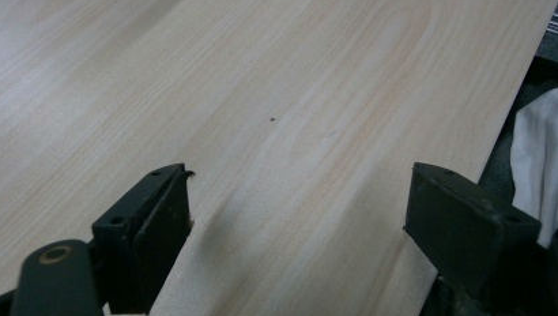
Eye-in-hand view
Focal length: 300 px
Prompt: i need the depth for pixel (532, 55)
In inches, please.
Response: Around 5.4 inches

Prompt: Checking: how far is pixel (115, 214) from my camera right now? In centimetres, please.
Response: Around 6.4 centimetres

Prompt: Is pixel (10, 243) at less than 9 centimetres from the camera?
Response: No

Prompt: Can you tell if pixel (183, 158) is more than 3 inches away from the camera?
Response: Yes

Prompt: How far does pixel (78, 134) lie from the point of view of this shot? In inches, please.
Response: Around 5.4 inches

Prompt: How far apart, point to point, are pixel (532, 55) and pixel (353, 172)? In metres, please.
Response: Around 0.103 metres

